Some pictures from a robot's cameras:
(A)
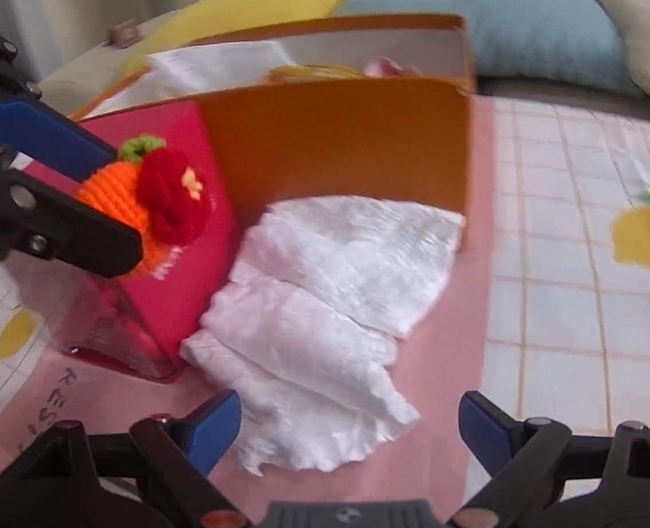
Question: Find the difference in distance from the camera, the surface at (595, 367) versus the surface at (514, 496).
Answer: 13.6 cm

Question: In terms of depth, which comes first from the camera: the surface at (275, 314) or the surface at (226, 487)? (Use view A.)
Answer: The surface at (226, 487)

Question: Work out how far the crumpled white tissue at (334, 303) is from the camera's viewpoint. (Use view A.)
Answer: 23.6 cm

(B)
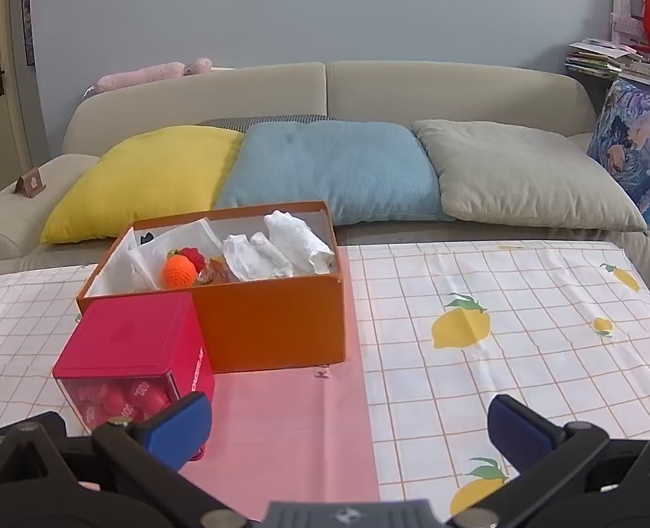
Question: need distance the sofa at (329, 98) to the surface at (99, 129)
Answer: 82.9 cm

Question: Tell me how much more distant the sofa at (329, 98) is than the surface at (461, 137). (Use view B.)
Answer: 45.0 cm

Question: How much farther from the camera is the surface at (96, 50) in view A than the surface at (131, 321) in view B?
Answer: 54.3 cm

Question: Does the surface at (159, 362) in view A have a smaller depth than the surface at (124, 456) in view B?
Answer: No

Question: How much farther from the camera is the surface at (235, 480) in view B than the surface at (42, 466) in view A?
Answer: 28.8 cm

